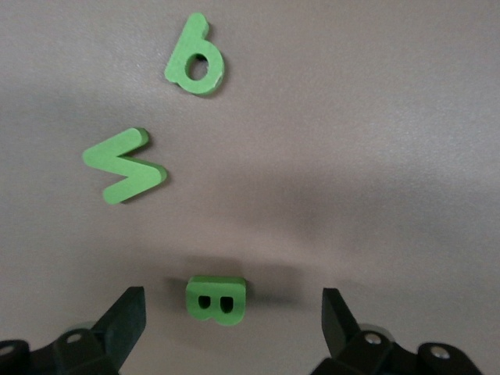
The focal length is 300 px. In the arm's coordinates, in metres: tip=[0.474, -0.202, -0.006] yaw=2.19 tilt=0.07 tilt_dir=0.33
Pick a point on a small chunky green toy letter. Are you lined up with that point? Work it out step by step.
Small chunky green toy letter: at (191, 46)
Going straight down, the gripper lands at: (233, 305)
Gap right in the image ~ -0.015 m
Gap up in the image ~ 0.131 m
Image right, in the arm's axes = (cos(yaw), sin(yaw)) = (cos(2.19), sin(2.19)) = (-0.580, 0.814)
Image up, in the arm's axes = (-sin(yaw), cos(yaw)) = (-0.814, -0.580)
Move = gap right * image right + gap up * image up = -0.015 * (-0.580, 0.814) + 0.131 * (-0.814, -0.580) = (-0.098, -0.088) m
Target = tip + move = (0.474, -0.202) + (-0.098, -0.088) = (0.376, -0.290) m
Distance to move = sqrt((-0.098)**2 + (-0.088)**2) = 0.132 m
Lined up (within 0.02 m)? 0.132 >= 0.02, so no
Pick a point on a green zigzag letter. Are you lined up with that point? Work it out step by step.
Green zigzag letter: at (105, 156)
Going straight down, the gripper lands at: (233, 305)
Gap right in the image ~ -0.059 m
Gap up in the image ~ 0.081 m
Image right, in the arm's axes = (cos(yaw), sin(yaw)) = (cos(2.19), sin(2.19)) = (-0.580, 0.814)
Image up, in the arm's axes = (-sin(yaw), cos(yaw)) = (-0.814, -0.580)
Move = gap right * image right + gap up * image up = -0.059 * (-0.580, 0.814) + 0.081 * (-0.814, -0.580) = (-0.032, -0.095) m
Target = tip + move = (0.474, -0.202) + (-0.032, -0.095) = (0.442, -0.297) m
Distance to move = sqrt((-0.032)**2 + (-0.095)**2) = 0.100 m
Lined up (within 0.02 m)? 0.100 >= 0.02, so no
